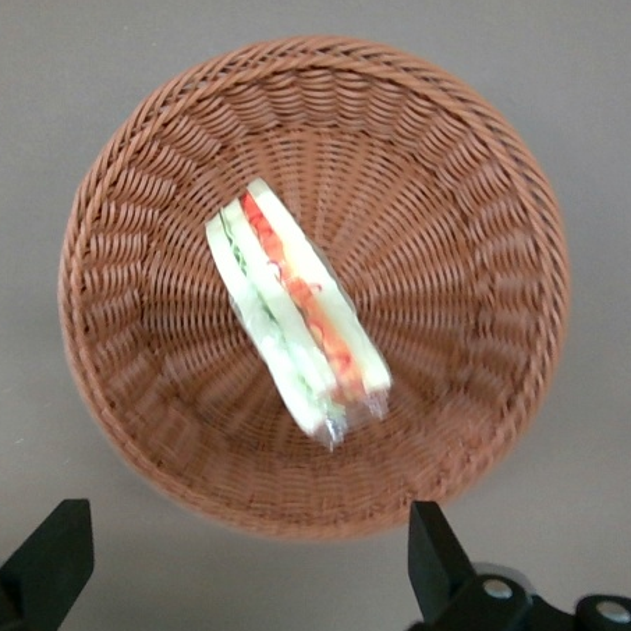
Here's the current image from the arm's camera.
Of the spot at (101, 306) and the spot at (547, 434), the spot at (547, 434) is lower.
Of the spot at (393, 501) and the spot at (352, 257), the spot at (393, 501) is higher.
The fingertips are 8.3 inches off the work surface.
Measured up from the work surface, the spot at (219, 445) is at 0.7 inches.
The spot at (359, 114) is 1.1 inches above the work surface.
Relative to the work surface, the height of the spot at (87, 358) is 2.2 inches.
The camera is 14.1 inches above the work surface.
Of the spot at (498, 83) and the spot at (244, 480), the spot at (498, 83) is lower.
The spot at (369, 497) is 1.7 inches above the work surface.
